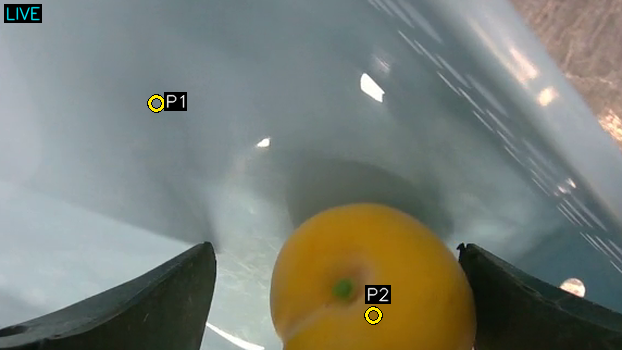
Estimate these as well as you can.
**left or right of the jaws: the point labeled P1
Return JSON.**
{"value": "left"}

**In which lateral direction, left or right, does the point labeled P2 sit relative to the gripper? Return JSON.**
{"value": "right"}

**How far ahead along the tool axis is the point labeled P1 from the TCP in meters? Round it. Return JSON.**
{"value_m": 0.02}

